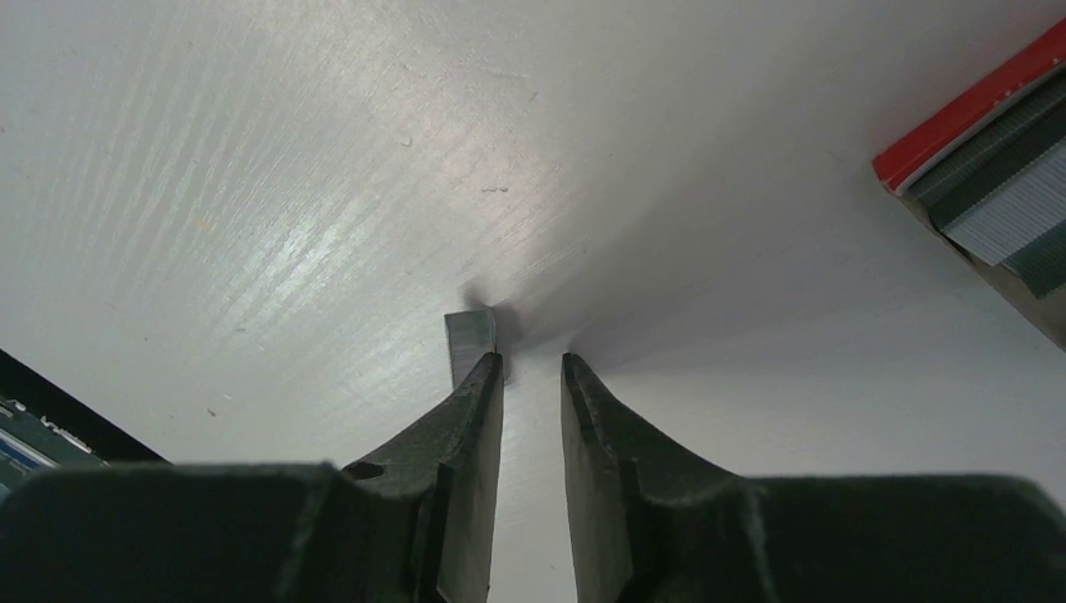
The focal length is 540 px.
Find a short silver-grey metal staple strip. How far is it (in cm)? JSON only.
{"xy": [470, 337], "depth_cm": 15.0}
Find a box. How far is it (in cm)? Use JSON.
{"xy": [968, 107], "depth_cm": 8.7}
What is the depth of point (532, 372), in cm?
15.8
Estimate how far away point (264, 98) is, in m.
0.126
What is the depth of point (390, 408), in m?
0.187
